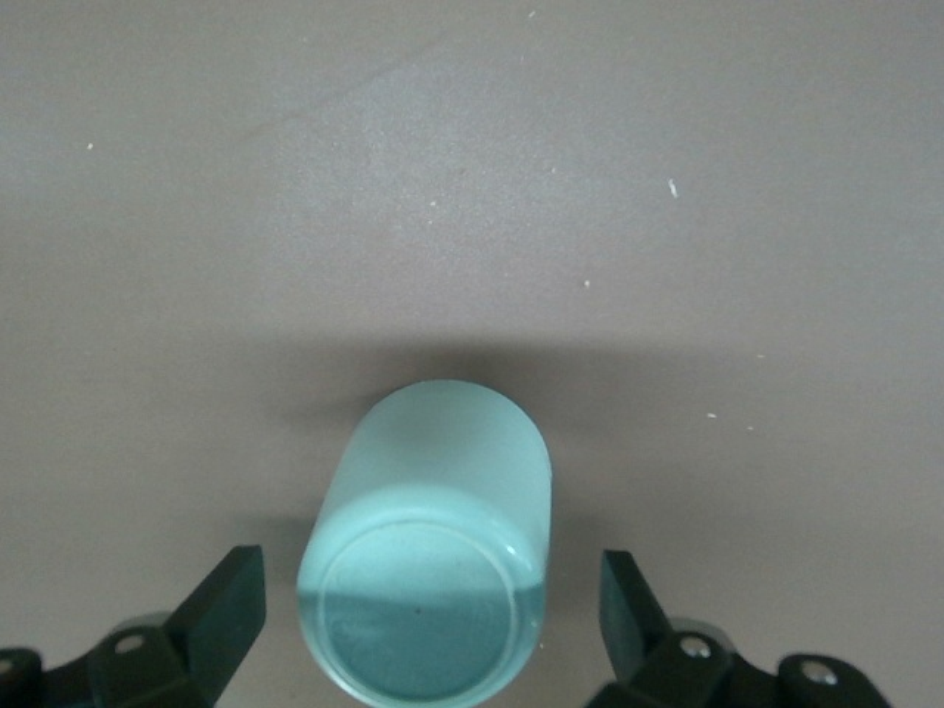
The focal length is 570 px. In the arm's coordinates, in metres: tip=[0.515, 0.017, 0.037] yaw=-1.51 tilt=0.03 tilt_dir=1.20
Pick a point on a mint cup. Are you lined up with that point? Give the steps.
Mint cup: at (429, 547)
Where the gripper would land: (438, 564)
Gap right in the image ≈ 0.001 m
Gap up in the image ≈ 0.023 m
Image right, in the arm's axes = (cos(yaw), sin(yaw)) = (cos(-1.51), sin(-1.51)) = (0.061, -0.998)
Image up, in the arm's axes = (-sin(yaw), cos(yaw)) = (0.998, 0.061)
Move = gap right * image right + gap up * image up = 0.001 * (0.061, -0.998) + 0.023 * (0.998, 0.061) = (0.023, 0.000) m
Target = tip + move = (0.515, 0.017) + (0.023, 0.000) = (0.538, 0.017) m
Distance to move = sqrt(0.023^2 + 0.000^2) = 0.023 m
Lined up (within 0.02 m)? 0.023 >= 0.02, so no
